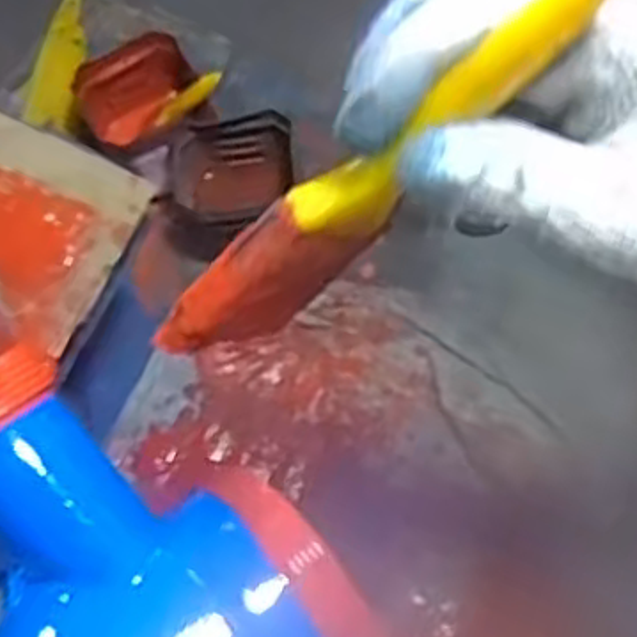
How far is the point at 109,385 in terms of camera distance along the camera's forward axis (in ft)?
2.47

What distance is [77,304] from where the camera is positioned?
545 mm

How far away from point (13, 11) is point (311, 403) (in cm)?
43.2

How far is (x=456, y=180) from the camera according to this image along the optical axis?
24.6 cm

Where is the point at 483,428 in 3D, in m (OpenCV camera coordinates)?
(0.113, 0.075, 0.695)

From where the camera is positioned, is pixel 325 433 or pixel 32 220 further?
pixel 325 433

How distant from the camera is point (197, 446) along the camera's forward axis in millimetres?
730

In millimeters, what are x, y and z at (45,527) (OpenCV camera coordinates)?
(-68, 52, 272)

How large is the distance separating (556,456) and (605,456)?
0.03 metres

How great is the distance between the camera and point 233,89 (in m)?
0.82

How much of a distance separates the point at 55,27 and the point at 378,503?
0.47 m

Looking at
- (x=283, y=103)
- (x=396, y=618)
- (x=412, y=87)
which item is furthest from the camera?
(x=283, y=103)

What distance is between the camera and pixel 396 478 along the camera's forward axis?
0.71 meters

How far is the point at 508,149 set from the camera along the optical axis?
0.25 m

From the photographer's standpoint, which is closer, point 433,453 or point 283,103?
point 433,453

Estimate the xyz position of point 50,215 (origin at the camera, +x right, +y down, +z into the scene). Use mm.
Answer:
(-139, -55, 552)

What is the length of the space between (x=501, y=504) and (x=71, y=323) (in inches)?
12.44

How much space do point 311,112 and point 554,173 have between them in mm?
601

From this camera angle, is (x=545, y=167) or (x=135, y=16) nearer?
(x=545, y=167)

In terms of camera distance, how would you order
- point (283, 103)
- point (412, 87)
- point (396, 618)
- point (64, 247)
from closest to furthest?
1. point (412, 87)
2. point (64, 247)
3. point (396, 618)
4. point (283, 103)

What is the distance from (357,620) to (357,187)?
11.6cm

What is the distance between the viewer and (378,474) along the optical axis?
2.344ft

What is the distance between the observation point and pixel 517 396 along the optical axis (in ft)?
2.28
